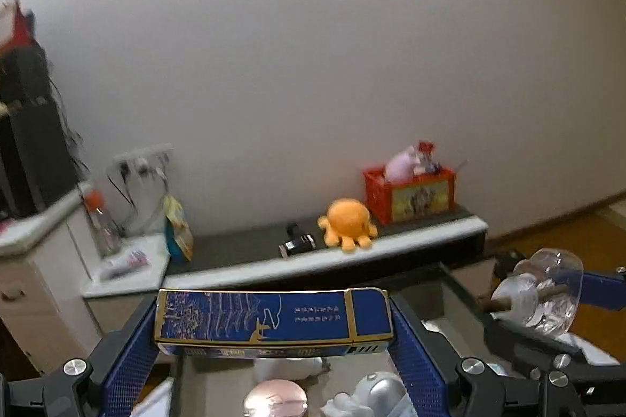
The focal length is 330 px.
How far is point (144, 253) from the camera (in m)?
1.102
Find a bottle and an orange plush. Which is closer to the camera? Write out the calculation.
Bottle: at (540, 295), depth ≈ 10.7 cm
Orange plush: at (346, 226), depth ≈ 105.1 cm
Comparison: 10.7 < 105.1
Closer to the camera: bottle
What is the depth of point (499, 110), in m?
1.243
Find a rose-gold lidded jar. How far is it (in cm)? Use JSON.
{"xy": [279, 415], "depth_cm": 19.4}
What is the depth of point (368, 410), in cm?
18.8
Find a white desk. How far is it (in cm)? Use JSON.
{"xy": [12, 249], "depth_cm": 71.0}
